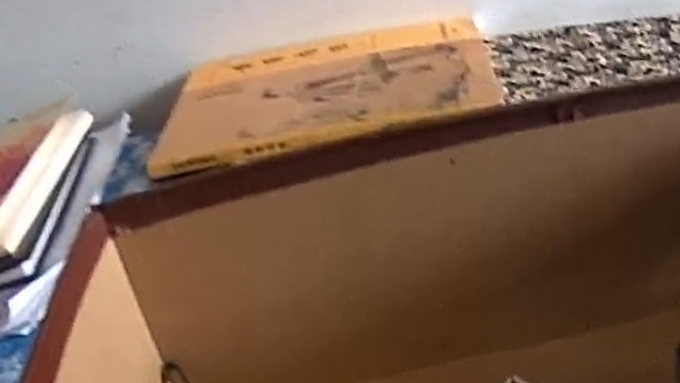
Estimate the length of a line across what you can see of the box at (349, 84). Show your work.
Real size ≈ 26.4 cm
Edges: (167, 124), (489, 54)
Size in the image = sqrt((489 - 167)^2 + (124 - 54)^2) = 330 px
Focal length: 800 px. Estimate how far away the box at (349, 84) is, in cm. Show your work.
Depth = focal length * real size / size in the image = 800 * 26.4 / 330 = 64.0 cm
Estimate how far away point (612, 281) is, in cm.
33.7
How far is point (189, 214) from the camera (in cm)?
29.9
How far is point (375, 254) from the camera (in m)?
0.32
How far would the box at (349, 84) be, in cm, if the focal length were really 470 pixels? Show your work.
Depth = focal length * real size / size in the image = 470 * 26.4 / 330 = 37.6 cm
